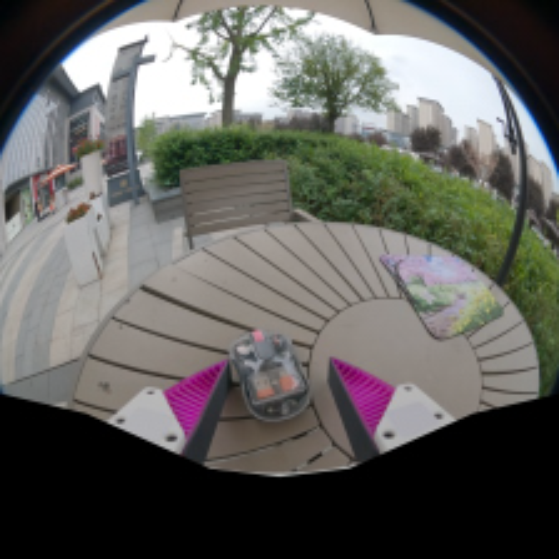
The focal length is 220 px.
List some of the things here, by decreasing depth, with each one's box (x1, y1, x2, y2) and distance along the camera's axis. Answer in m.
1. green tree: [369, 132, 387, 147]; 4.863 m
2. green tree: [409, 127, 442, 152]; 3.812 m
3. green tree: [137, 115, 157, 157]; 3.223 m
4. white planter: [90, 197, 110, 255]; 1.952 m
5. brown slatted chair: [180, 160, 314, 250]; 0.884 m
6. floral mouse pad: [379, 255, 504, 339]; 0.303 m

